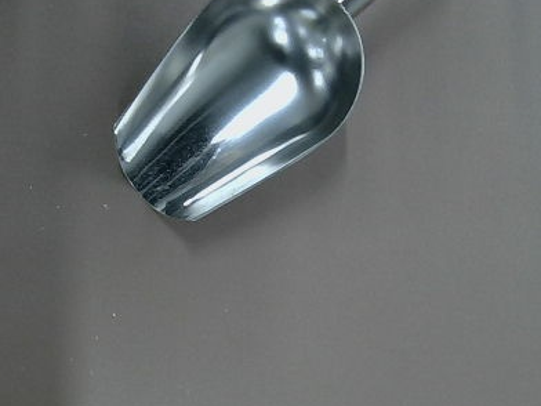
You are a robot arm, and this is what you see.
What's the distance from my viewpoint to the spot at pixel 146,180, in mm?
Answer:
361 millimeters from the camera.
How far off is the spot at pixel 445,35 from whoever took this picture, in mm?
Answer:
About 406 millimeters from the camera.
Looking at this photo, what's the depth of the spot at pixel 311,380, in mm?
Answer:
The spot at pixel 311,380 sits about 373 millimeters away.
